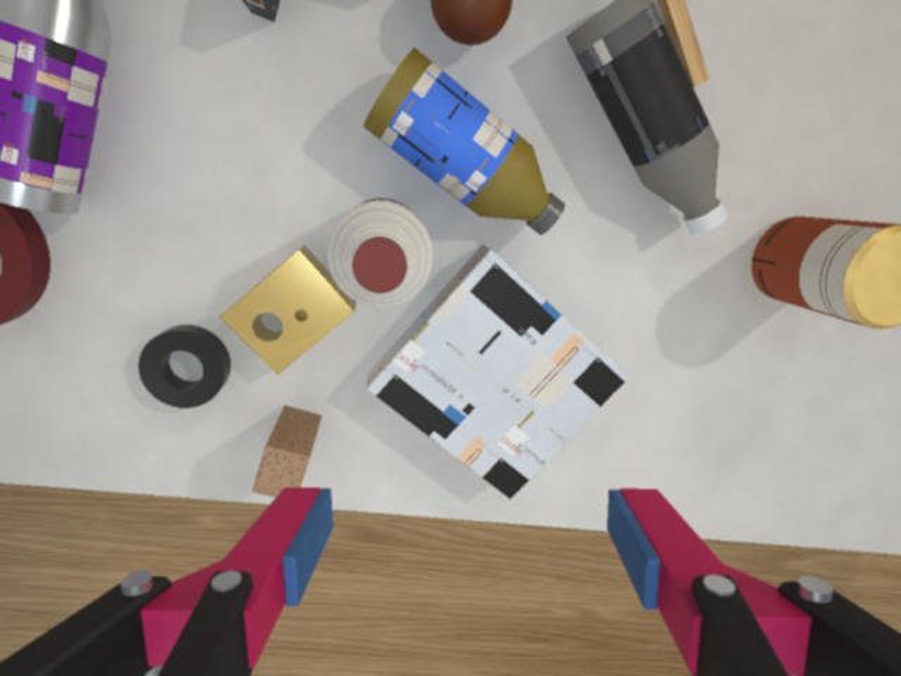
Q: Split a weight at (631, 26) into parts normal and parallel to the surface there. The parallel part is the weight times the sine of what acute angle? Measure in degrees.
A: 4
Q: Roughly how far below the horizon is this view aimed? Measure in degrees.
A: 73
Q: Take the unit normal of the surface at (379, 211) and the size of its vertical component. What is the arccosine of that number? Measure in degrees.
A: 56
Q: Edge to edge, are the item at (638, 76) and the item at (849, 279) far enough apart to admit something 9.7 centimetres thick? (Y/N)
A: N
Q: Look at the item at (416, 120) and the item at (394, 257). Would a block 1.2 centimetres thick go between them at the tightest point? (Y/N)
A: Y
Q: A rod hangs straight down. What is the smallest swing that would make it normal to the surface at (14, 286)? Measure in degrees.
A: 0
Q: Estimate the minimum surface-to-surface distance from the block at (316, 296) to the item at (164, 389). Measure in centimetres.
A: 2.4
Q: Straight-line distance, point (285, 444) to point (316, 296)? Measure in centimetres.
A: 11.3
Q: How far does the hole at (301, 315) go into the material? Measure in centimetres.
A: 1.5
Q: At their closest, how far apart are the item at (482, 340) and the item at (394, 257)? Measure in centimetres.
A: 3.1
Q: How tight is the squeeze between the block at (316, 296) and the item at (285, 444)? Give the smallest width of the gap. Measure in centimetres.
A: 3.7
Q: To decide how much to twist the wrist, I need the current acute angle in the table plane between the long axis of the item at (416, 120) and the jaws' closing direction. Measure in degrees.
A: 37
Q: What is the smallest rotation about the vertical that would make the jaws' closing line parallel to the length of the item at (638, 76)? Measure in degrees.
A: 57
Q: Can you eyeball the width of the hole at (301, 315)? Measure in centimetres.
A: 1.0
